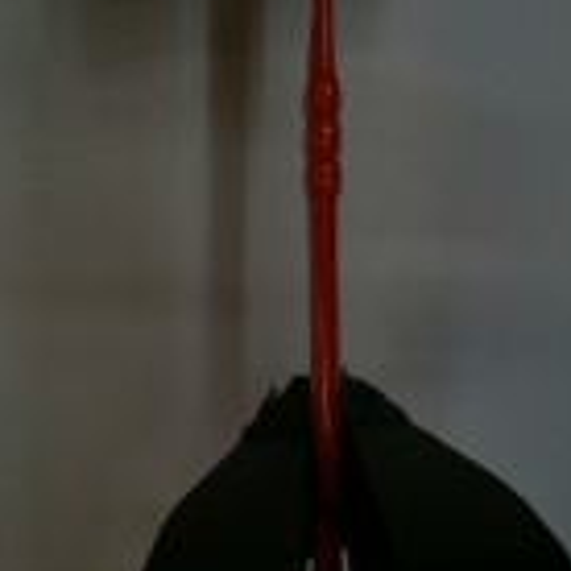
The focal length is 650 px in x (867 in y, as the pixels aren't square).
- shallower of the surface at x=498, y=84 and the surface at x=486, y=486: the surface at x=486, y=486
- nearer the camera, the surface at x=535, y=237 or the surface at x=237, y=544: the surface at x=237, y=544
- the surface at x=304, y=14 depth: 19 centimetres
- distance camera to the surface at x=122, y=192: 19 centimetres
- viewer distance to the surface at x=18, y=523: 20 centimetres
- point-to-point distance the surface at x=486, y=486–the surface at x=535, y=237: 11 centimetres
